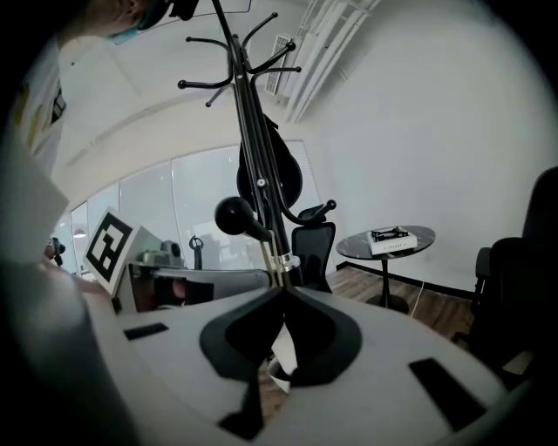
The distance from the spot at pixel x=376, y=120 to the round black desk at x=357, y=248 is 1.41 metres.
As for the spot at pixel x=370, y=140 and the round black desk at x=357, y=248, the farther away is the spot at pixel x=370, y=140.
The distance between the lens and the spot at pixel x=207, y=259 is 1.64 metres.
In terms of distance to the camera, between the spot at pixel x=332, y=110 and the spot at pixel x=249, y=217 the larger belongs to the spot at pixel x=332, y=110.
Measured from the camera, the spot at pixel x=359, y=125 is 1.27 metres away.
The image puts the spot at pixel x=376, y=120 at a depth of 1.05 metres.
